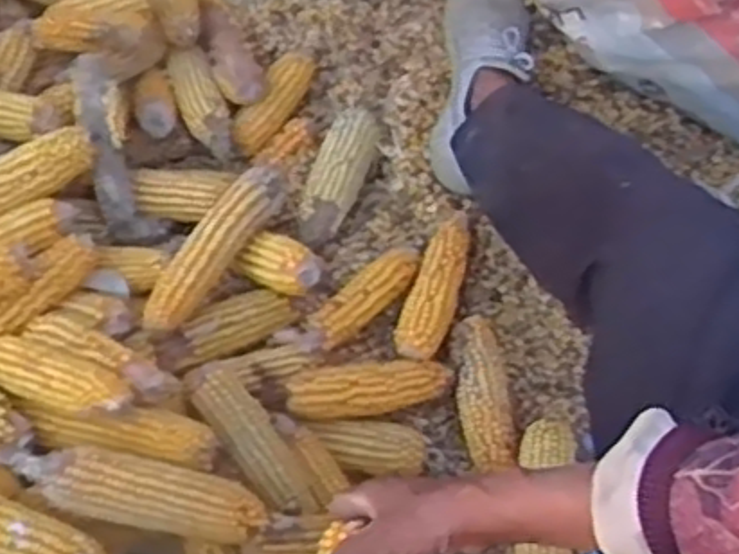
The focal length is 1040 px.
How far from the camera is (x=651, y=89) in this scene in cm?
103.1

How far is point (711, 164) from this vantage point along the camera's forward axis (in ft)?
3.489

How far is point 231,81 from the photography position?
1071 mm

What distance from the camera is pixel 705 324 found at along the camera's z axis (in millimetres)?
686

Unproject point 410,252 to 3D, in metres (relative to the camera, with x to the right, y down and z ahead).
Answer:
(0.040, -0.023, 1.003)

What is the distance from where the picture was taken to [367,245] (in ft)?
3.371

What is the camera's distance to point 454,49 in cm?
105.6

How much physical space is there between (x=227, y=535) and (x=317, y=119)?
50.0 centimetres

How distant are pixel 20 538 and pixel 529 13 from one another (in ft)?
2.252

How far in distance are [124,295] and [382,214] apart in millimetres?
261

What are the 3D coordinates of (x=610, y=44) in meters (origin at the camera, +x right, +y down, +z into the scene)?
(0.232, -0.225, 0.991)

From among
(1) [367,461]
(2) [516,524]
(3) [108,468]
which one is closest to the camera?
(2) [516,524]

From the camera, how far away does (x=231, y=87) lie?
3.505 feet

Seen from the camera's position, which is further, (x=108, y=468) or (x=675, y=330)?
(x=108, y=468)

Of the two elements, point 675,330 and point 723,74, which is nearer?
point 675,330

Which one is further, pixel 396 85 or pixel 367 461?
pixel 396 85

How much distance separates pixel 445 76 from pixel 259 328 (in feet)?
1.072

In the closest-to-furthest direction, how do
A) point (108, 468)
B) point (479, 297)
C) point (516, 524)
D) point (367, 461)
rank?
point (516, 524), point (108, 468), point (367, 461), point (479, 297)

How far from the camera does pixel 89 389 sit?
80.7 cm

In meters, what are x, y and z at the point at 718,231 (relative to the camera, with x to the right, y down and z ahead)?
(0.236, -0.031, 0.691)

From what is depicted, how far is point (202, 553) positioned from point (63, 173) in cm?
36.5

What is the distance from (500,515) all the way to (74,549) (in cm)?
34.4

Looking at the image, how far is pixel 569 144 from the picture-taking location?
853 millimetres
